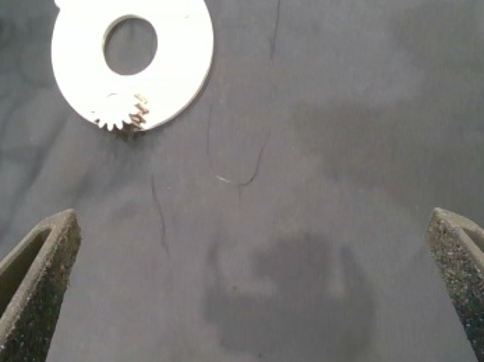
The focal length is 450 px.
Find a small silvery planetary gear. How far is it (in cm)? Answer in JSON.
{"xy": [119, 113], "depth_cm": 34.9}
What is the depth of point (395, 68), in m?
0.337
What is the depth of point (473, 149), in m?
0.328
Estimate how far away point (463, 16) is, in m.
0.327
